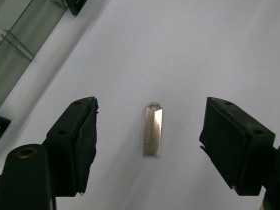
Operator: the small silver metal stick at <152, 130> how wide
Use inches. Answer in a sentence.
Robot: Measured across, the small silver metal stick at <152, 130> comes to 0.5 inches.
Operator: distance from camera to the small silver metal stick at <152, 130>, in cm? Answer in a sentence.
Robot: The small silver metal stick at <152, 130> appears at a camera distance of 15.8 centimetres.
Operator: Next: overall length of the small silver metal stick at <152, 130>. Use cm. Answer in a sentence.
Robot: The physical length of the small silver metal stick at <152, 130> comes to roughly 3.8 centimetres.
